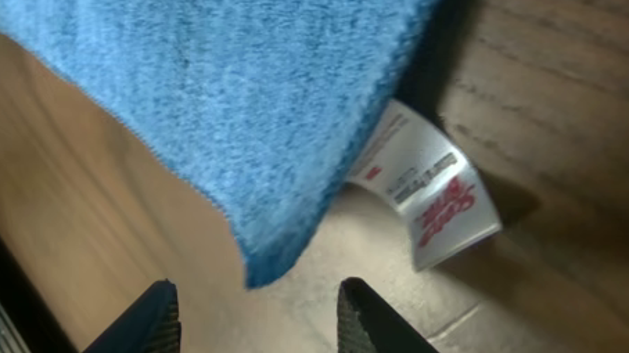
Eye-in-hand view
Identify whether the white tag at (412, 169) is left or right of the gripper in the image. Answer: Right.
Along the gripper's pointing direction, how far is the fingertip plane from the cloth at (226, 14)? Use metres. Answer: About 0.056 m.
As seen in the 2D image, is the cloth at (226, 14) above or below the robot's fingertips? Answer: Above.
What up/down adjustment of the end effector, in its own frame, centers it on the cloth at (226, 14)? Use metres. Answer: Up: 0.053 m.
